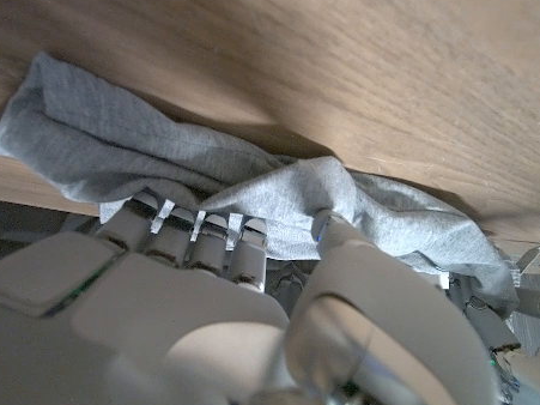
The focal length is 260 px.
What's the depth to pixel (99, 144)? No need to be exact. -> About 99 millimeters.
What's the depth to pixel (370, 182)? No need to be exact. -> About 156 millimeters.
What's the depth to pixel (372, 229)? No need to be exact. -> About 160 millimeters.
